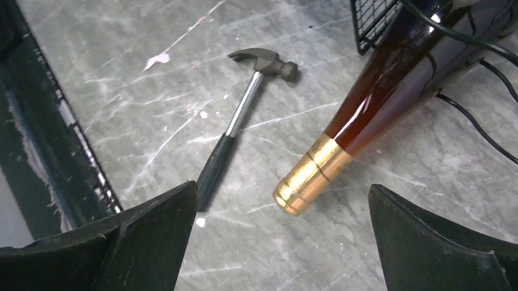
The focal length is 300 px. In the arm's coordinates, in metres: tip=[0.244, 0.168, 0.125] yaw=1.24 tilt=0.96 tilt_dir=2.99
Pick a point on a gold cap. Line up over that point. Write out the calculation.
Gold cap: pixel (326, 159)
Where the gripper would land: (307, 184)
Offset right in the image: about 0.013 m
Offset up in the image: about 0.018 m
Image right, in the arm's axes = (cos(yaw), sin(yaw)) = (cos(1.24), sin(1.24)) = (0.325, 0.946)
Image up, in the arm's axes = (-sin(yaw), cos(yaw)) = (-0.946, 0.325)
Move = offset right * image right + offset up * image up = 0.013 * (0.325, 0.946) + 0.018 * (-0.946, 0.325) = (-0.013, 0.018) m
New position = tip + move = (0.244, 0.168) + (-0.013, 0.018) = (0.231, 0.186) m
Length of the move = sqrt((-0.013)^2 + 0.018^2) = 0.022 m
Lined up to begin with (within 0.02 m)? 0.022 >= 0.02, so no
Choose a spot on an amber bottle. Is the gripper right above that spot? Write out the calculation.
Amber bottle: pixel (420, 59)
Where the gripper would land: (307, 184)
Offset right in the image: about 0.076 m
Offset up in the image: about 0.081 m
Image right, in the arm's axes = (cos(yaw), sin(yaw)) = (cos(1.24), sin(1.24)) = (0.325, 0.946)
Image up, in the arm's axes = (-sin(yaw), cos(yaw)) = (-0.946, 0.325)
Move = offset right * image right + offset up * image up = 0.076 * (0.325, 0.946) + 0.081 * (-0.946, 0.325) = (-0.052, 0.098) m
New position = tip + move = (0.244, 0.168) + (-0.052, 0.098) = (0.192, 0.266) m
Length of the move = sqrt((-0.052)^2 + 0.098^2) = 0.111 m
Lined up (within 0.02 m)? 0.111 >= 0.02, so no
